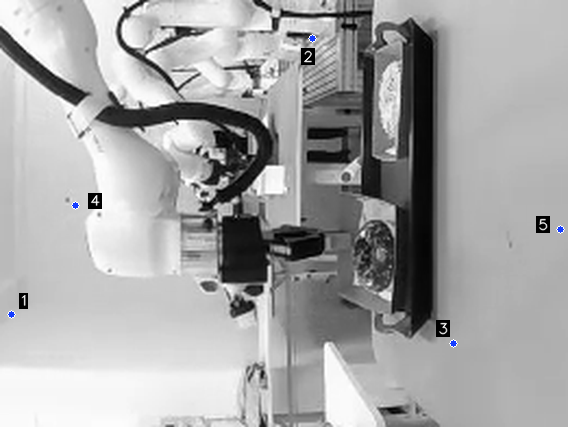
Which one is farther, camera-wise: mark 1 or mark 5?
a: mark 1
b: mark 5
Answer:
a
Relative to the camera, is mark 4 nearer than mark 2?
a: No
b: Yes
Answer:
a
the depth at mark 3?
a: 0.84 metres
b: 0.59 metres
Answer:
a
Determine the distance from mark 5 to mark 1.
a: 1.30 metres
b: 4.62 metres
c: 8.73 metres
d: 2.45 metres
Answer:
b
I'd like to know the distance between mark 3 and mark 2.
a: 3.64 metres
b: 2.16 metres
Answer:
b
